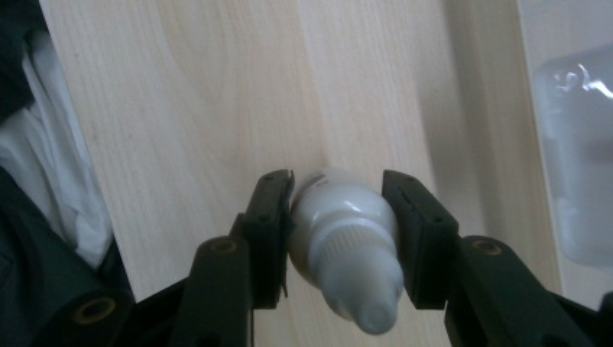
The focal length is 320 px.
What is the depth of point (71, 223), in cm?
21.7
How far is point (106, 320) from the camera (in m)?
0.052
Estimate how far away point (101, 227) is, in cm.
21.9
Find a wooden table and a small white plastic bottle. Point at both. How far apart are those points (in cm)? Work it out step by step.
Wooden table: pixel (181, 109), depth ≈ 14.4 cm
Small white plastic bottle: pixel (344, 223), depth ≈ 7.7 cm
Difference in the image plane ≈ 7.9 cm
Depth difference = 14.4 - 7.7 = 6.7 cm
Total distance = √(difference in the image plane² + depth difference²) = √(7.9² + 6.7²) = 10.4 cm
